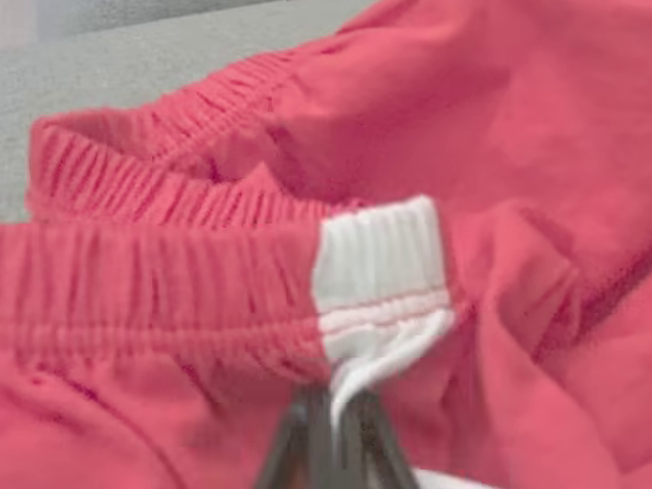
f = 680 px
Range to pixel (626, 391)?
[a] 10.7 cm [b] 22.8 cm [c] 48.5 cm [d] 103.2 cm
[a]
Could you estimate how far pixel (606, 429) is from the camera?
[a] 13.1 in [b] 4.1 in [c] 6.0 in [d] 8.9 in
[b]
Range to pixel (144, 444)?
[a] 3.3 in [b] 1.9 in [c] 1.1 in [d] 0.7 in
[a]
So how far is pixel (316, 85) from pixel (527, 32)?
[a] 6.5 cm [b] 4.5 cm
[b]
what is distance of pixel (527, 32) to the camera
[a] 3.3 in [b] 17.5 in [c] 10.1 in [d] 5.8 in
[d]
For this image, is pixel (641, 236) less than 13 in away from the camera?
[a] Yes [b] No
[a]
